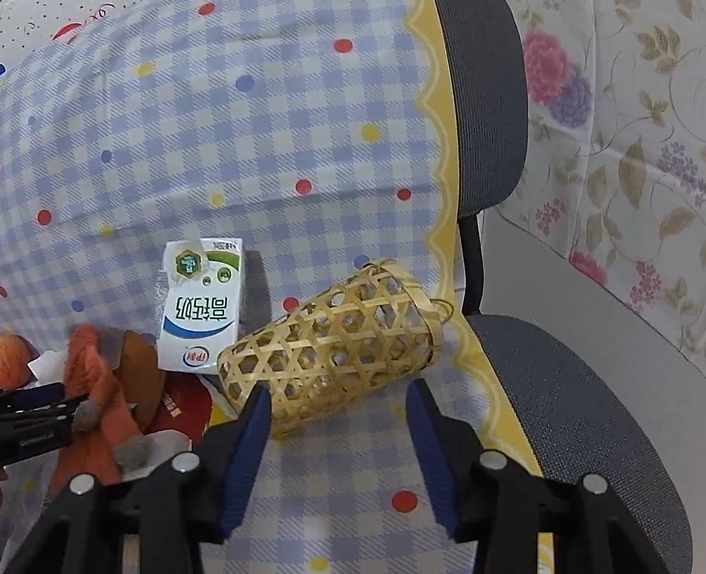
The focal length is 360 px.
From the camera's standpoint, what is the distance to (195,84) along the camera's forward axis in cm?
23.5

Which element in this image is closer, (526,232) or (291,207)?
(291,207)

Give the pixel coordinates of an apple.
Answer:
(6,361)

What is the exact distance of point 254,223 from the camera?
0.287 metres

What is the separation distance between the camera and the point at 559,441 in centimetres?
19.2

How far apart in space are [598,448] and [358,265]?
0.248m

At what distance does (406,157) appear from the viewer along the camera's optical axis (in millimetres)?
276

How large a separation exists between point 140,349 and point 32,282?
0.495ft

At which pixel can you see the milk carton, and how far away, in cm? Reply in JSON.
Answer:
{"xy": [201, 305], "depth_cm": 26.0}

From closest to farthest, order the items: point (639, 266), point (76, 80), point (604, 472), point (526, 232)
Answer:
point (604, 472) → point (76, 80) → point (639, 266) → point (526, 232)

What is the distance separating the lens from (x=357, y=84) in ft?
0.827

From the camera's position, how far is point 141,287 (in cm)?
29.8

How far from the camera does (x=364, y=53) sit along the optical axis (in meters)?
0.244

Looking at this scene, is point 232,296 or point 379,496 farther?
point 232,296

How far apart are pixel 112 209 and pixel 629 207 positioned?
552mm

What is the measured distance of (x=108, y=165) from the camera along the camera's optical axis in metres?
0.240

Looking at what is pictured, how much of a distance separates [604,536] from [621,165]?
44.2 centimetres

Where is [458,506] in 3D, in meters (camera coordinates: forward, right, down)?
(0.064, 0.023, 0.046)

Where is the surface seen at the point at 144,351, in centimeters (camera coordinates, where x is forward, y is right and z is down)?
(27.8, -18.5, 5.6)

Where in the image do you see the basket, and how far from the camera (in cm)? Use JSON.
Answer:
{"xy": [330, 333], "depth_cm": 21.1}
